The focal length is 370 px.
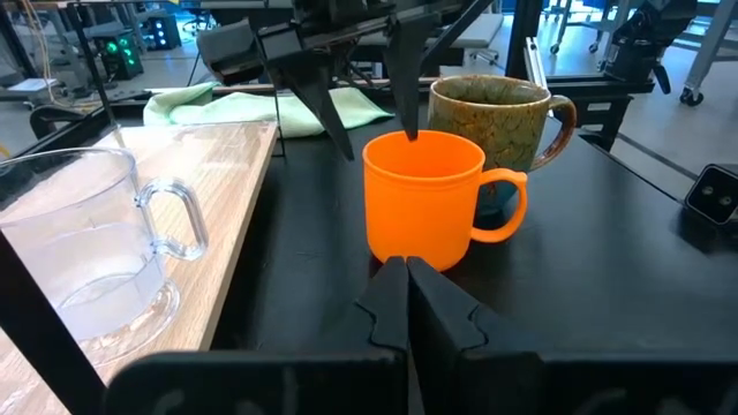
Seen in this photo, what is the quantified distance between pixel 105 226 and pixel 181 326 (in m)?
0.074

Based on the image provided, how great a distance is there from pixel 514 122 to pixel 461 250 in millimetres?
107

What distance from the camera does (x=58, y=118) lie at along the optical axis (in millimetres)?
532

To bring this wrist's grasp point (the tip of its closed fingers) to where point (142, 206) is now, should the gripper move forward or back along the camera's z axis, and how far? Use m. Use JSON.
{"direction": "forward", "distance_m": 0.058}

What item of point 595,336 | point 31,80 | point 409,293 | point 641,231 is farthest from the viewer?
point 31,80

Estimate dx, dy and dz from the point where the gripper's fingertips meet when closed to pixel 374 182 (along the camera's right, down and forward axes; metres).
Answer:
(-0.009, -0.038, 0.140)

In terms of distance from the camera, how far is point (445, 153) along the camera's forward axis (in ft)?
0.950

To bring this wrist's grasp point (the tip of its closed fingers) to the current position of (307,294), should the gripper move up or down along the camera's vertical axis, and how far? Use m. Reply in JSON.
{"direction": "down", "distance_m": 0.042}

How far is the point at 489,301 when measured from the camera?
263 millimetres

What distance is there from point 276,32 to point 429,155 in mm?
140

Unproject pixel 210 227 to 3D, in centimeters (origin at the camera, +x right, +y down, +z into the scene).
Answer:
(-12.2, 1.3, 28.2)

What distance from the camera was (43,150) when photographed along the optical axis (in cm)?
46.6

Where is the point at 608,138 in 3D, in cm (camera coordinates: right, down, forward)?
(45.0, -13.7, 70.6)

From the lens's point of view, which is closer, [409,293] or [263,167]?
[409,293]

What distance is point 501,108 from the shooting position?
27.9cm

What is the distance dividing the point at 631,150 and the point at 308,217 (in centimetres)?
230.0

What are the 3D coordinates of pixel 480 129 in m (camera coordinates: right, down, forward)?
(0.084, -0.063, 0.290)

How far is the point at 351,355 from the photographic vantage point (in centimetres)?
3.5

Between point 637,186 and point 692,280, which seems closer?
point 692,280

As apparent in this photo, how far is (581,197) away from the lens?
1.225ft

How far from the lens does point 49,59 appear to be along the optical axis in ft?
10.853

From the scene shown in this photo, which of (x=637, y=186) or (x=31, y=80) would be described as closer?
(x=637, y=186)

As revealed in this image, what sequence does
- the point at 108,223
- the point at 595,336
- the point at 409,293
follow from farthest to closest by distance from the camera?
the point at 595,336 → the point at 108,223 → the point at 409,293

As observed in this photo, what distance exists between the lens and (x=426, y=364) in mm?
80

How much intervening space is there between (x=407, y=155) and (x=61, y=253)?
22.3 centimetres

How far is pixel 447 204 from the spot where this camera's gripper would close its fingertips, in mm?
143

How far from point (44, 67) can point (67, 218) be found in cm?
433.5
